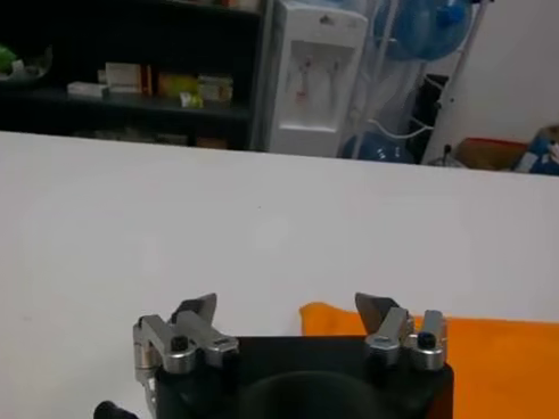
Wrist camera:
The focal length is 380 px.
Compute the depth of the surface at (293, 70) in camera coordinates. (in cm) Approximately 137.0 cm.
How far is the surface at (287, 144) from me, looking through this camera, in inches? Approximately 59.8 in.
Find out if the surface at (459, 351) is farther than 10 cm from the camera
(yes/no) Yes.
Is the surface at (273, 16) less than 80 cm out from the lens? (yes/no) No.
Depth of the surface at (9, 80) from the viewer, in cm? Approximately 132.1 cm.
